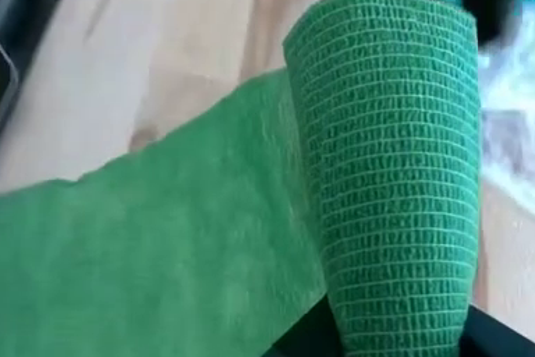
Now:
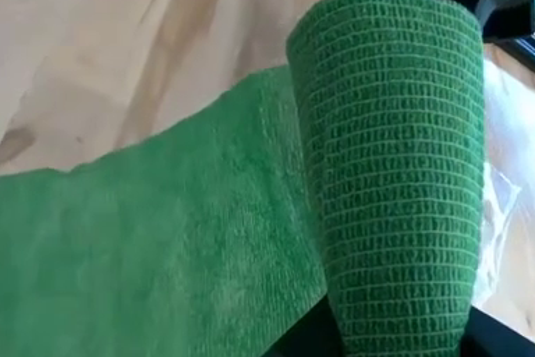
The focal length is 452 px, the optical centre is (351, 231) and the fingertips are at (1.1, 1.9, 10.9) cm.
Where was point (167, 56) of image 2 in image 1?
[266, 23]
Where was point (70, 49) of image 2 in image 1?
[175, 40]
